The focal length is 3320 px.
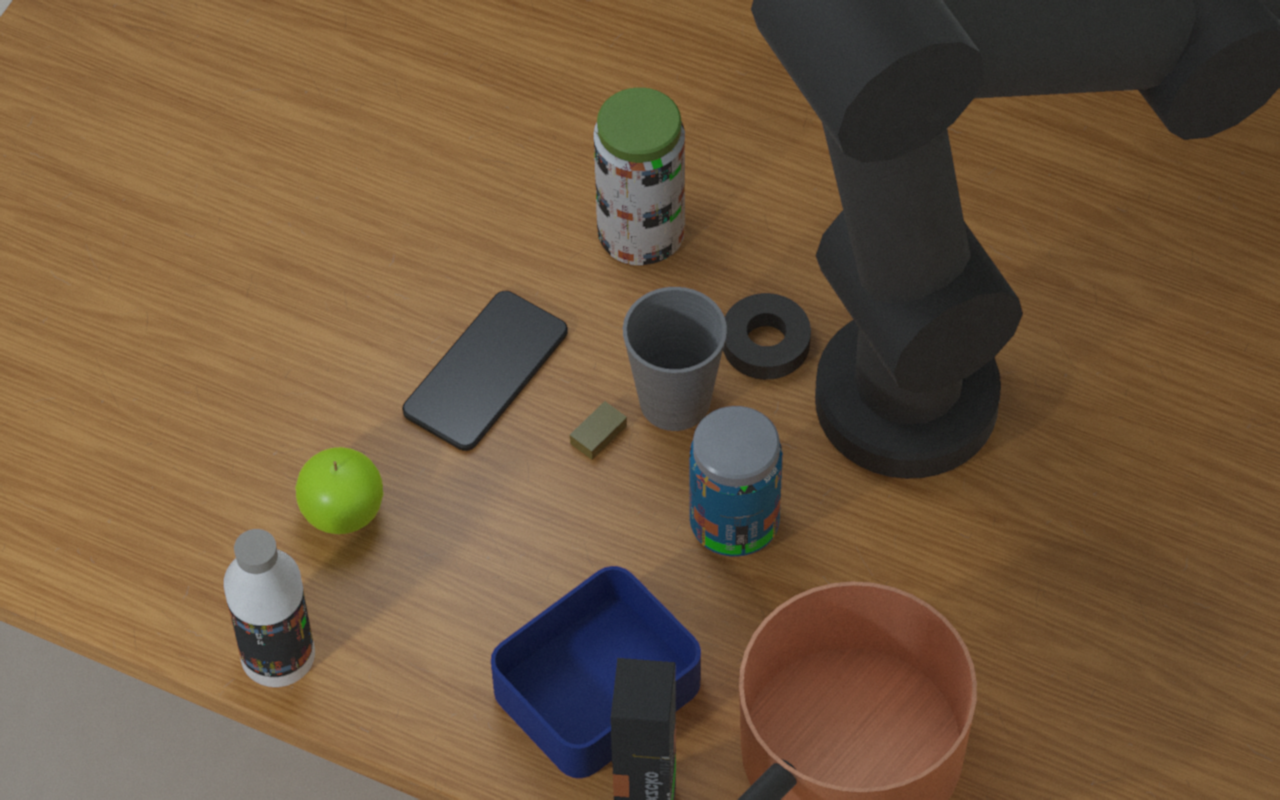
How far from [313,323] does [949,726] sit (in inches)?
24.15

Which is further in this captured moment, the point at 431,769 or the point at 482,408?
the point at 482,408

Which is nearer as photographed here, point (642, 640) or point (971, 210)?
point (642, 640)

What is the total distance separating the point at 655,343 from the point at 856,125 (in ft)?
1.579

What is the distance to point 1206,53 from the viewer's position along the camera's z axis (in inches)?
92.40

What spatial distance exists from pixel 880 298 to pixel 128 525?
2.005 feet

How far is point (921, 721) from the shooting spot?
2.463 metres

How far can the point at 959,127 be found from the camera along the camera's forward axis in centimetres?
276.9

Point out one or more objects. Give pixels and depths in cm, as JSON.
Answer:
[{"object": "pot", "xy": [855, 698], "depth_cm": 247.4}]

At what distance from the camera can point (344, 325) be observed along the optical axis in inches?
104.99

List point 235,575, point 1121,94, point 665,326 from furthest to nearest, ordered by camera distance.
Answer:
point 1121,94 > point 665,326 > point 235,575

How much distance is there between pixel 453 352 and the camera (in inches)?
104.00

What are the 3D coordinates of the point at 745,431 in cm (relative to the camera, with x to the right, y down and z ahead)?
(7.8, 2.3, 247.0)

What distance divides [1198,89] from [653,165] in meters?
0.443

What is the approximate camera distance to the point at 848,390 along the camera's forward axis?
258.6 cm

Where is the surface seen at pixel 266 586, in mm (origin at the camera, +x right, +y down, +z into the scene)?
(-268, 134, 2385)

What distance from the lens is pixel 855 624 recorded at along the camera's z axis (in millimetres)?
2468

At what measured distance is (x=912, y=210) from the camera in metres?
2.312
